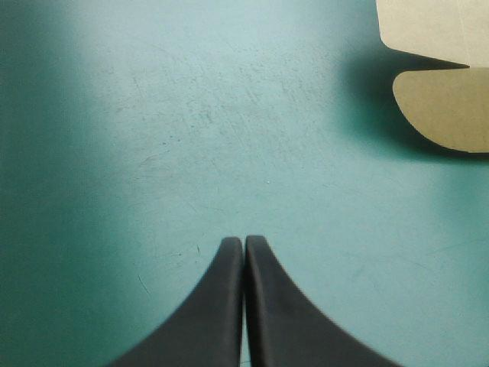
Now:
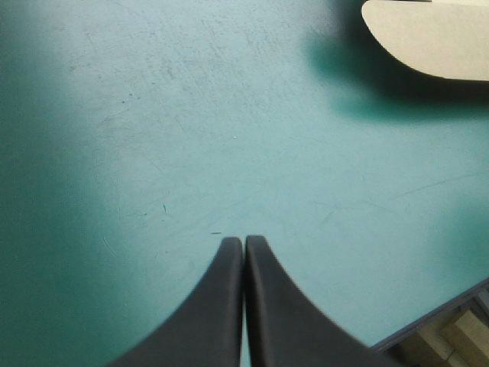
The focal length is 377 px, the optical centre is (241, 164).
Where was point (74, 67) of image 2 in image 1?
[120, 109]
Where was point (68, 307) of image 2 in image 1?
[101, 345]
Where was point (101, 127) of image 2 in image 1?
[142, 166]
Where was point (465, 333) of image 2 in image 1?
out of view
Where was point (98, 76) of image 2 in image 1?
[142, 118]
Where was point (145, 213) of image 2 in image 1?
[179, 254]
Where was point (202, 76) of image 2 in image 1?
[238, 122]
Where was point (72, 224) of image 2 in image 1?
[110, 260]
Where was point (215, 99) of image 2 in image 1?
[251, 144]
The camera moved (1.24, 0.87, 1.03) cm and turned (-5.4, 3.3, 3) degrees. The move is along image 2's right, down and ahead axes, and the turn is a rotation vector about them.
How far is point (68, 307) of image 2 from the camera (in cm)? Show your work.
In image 1: (101, 345)
Lens distortion: small
Without the rotation = (101, 345) rotated by (5.4, -3.3, -3) degrees = (91, 314)
Disparity in x = 91 - 68 = 23 px
Pixels from centre = 91 - 241 = -150 px
Depth = (focal length · move right - pixels from centre · move ahead) / disparity = (377 · 1.24 - (-150) · 1.03) / 23 = (467.48 - (-154.5)) / 23 = 621.98 / 23 = 27.0 cm
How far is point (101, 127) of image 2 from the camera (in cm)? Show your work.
In image 1: (142, 166)
Lens distortion: small
Without the rotation = (142, 166) rotated by (5.4, -3.3, -3) degrees = (117, 136)
Disparity in x = 117 - 101 = 16 px
Pixels from centre = 117 - 241 = -124 px
Depth = (focal length · move right - pixels from centre · move ahead) / disparity = (377 · 1.24 - (-124) · 1.03) / 16 = (467.48 - (-127.72)) / 16 = 595.2 / 16 = 37.2 cm
